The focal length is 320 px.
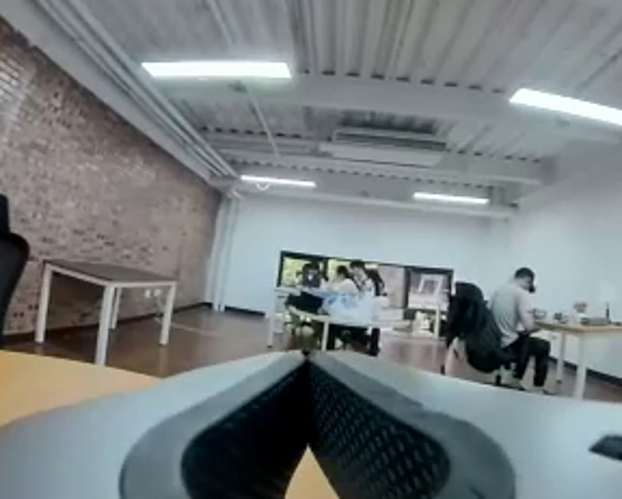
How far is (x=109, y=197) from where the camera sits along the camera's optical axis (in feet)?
9.918

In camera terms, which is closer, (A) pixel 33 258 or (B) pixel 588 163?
(A) pixel 33 258

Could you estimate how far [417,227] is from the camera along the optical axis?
5.155 metres

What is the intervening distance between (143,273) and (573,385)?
4640 mm

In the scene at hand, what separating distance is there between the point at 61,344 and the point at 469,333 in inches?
128.33

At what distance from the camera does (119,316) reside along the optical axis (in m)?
3.465

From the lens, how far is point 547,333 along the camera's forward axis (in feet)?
13.121

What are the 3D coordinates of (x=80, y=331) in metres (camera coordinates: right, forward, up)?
(-2.146, 2.760, -0.857)

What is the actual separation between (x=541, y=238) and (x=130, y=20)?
563.1 cm

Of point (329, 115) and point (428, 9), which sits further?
point (329, 115)

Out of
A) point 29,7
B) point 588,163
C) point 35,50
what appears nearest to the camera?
point 29,7

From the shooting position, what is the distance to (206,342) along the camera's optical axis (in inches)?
142.78

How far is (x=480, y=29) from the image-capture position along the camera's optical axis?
6.170 feet

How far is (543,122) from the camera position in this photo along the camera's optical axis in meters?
2.612

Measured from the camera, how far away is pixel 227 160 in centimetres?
497.8

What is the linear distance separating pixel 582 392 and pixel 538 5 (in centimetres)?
281.1

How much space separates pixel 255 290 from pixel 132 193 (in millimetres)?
2666

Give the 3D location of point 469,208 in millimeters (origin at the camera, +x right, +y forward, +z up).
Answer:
(2550, 4958, 592)

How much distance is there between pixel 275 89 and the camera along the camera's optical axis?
279.6cm

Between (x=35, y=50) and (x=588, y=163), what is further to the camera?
(x=588, y=163)

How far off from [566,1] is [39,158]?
402.9 cm

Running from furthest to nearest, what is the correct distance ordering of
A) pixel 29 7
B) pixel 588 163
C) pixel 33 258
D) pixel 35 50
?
pixel 588 163 → pixel 33 258 → pixel 35 50 → pixel 29 7

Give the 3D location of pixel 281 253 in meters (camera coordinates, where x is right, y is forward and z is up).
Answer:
(-0.475, 5.368, -0.078)
